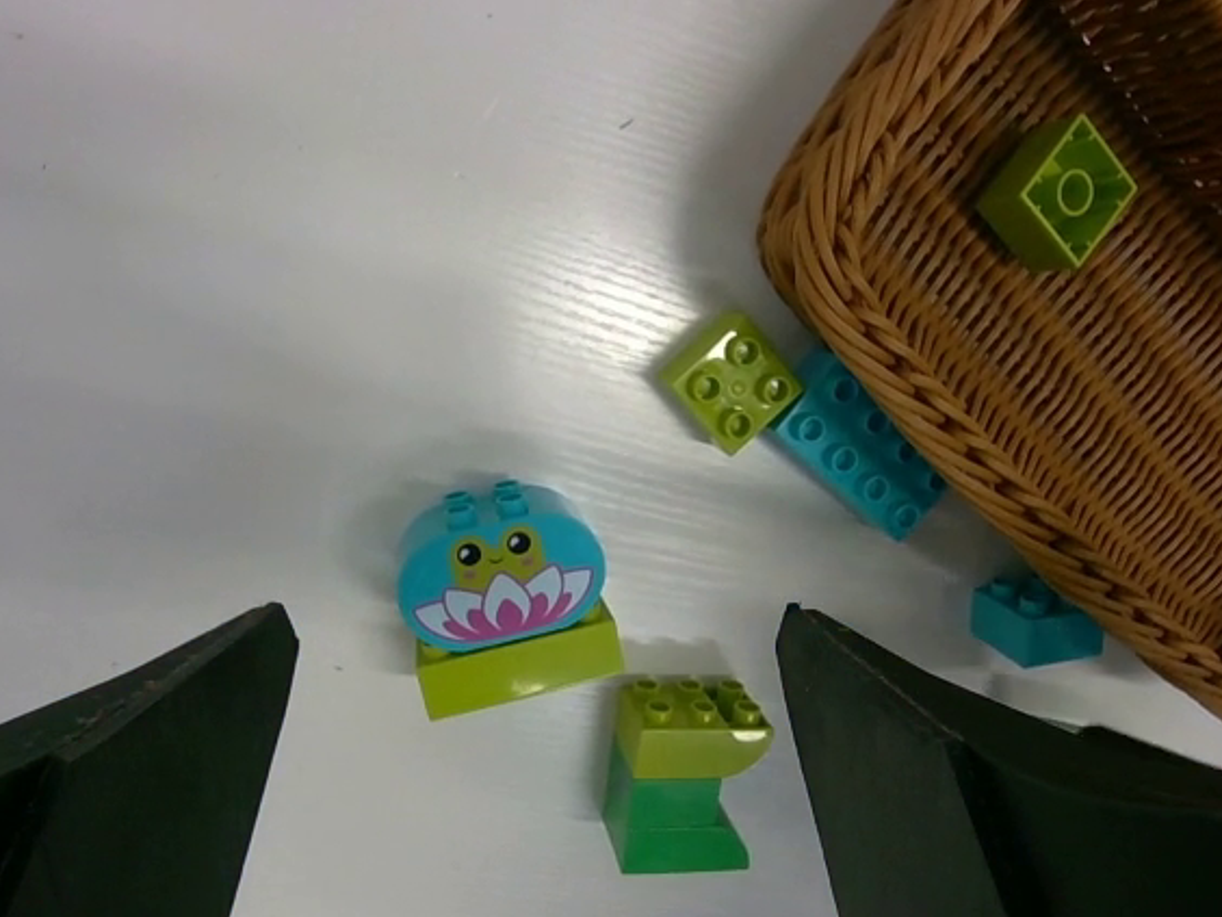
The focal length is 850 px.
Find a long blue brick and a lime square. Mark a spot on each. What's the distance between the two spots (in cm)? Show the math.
Long blue brick: at (856, 443), depth ≈ 27.7 cm
Lime square: at (735, 382), depth ≈ 26.5 cm
Gap in the image plane ≈ 4.6 cm
Depth gap = 27.7 - 26.5 = 1.2 cm
Straight-line distance = √(gap in the image plane² + depth gap²) = √(4.6² + 1.2²) = 4.8 cm
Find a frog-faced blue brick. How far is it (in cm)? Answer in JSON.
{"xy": [503, 571], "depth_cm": 25.5}
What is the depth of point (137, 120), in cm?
23.0
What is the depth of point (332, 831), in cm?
30.5
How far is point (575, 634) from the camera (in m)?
0.265
